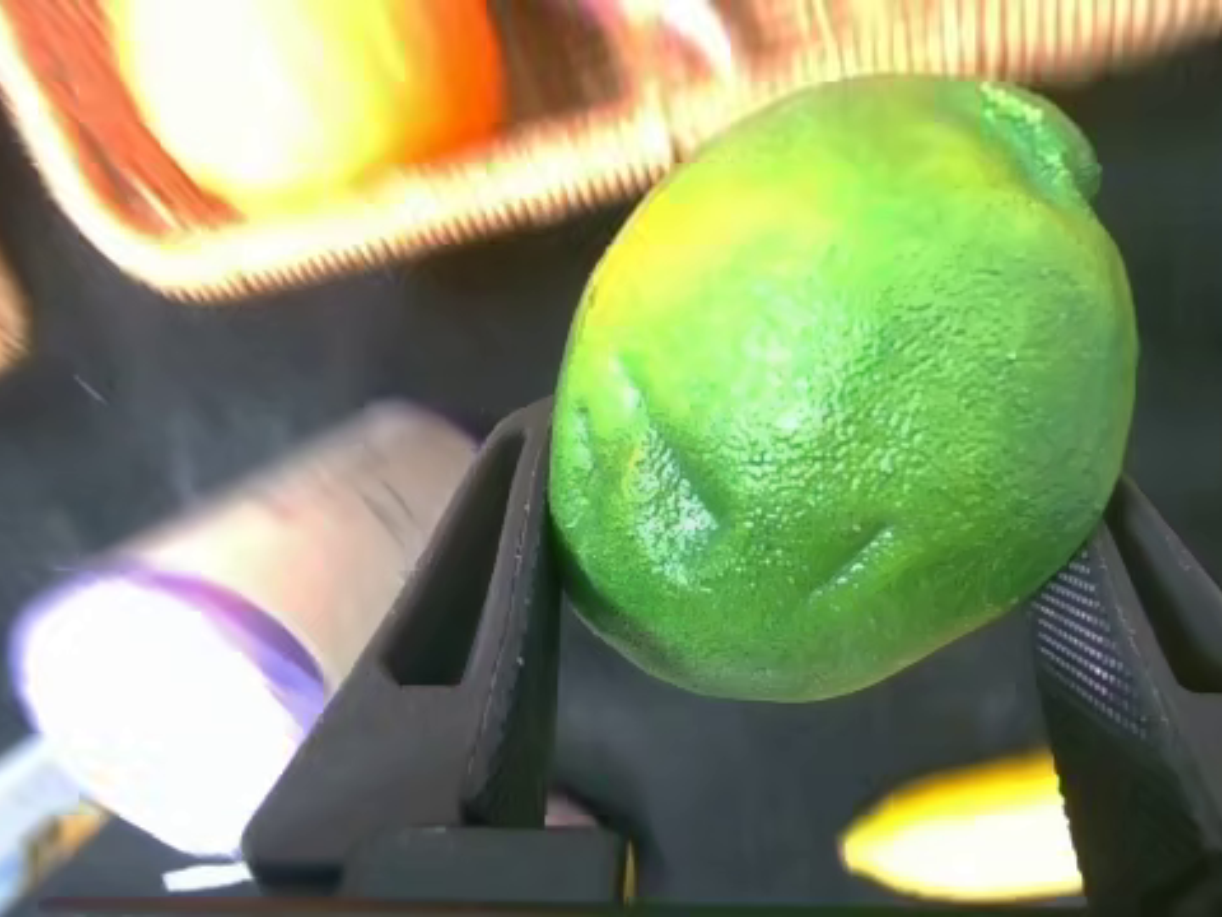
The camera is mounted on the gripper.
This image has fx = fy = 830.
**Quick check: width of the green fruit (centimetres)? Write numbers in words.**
Seven centimetres

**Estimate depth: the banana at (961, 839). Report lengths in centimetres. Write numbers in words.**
Twenty-five centimetres

